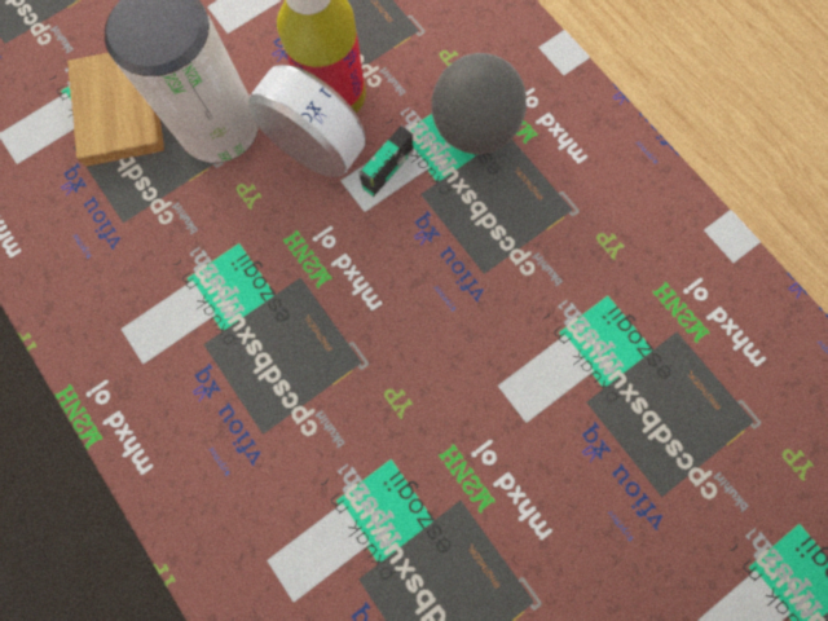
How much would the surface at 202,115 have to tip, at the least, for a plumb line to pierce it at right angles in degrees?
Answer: 90°
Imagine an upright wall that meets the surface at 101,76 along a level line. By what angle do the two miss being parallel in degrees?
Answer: 90°
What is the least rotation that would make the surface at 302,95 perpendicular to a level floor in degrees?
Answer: 83°
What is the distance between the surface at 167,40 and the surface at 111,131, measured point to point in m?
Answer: 0.14 m
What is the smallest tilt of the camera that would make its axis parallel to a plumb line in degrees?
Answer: 13°
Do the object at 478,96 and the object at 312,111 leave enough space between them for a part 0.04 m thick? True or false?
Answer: True
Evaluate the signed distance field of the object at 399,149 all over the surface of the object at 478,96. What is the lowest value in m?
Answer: 0.02 m
